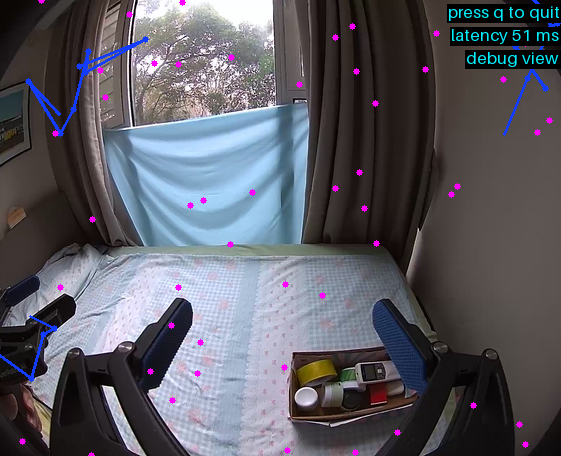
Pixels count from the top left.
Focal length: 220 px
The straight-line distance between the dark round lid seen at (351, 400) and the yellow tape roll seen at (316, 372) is twelve centimetres.
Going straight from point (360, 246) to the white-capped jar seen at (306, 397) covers seventy-six centimetres.
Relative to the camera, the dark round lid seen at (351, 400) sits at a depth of thirty-nine centimetres.
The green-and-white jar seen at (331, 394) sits thirty-nine centimetres from the camera.
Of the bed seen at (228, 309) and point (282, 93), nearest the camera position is the bed seen at (228, 309).
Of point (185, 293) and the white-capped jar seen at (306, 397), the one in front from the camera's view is the white-capped jar seen at (306, 397).
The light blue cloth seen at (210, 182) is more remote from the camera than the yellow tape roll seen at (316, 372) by sixty-six centimetres.
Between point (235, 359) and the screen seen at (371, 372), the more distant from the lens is point (235, 359).
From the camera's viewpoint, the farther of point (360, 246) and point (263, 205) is point (263, 205).
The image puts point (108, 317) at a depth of sixty-three centimetres.
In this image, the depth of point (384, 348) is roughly forty-five centimetres.
